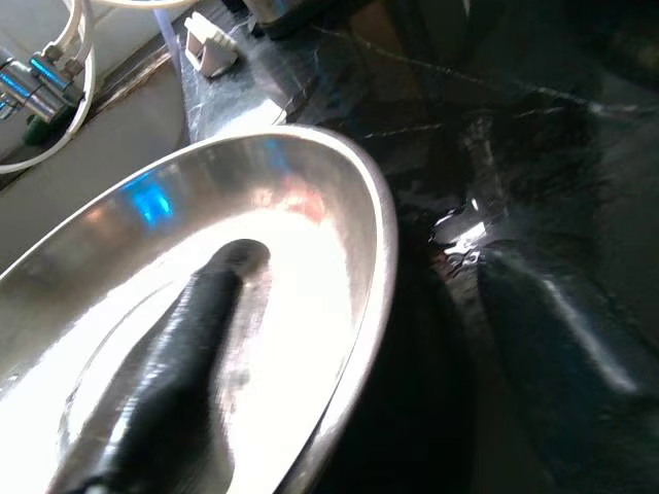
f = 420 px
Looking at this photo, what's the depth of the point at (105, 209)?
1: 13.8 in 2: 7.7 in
2
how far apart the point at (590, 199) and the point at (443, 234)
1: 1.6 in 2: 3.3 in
1
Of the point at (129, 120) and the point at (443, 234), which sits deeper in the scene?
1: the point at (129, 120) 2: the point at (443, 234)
1
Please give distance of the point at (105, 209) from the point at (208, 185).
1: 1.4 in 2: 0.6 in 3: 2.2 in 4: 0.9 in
3
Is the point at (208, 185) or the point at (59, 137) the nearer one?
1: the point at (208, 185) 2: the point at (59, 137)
1
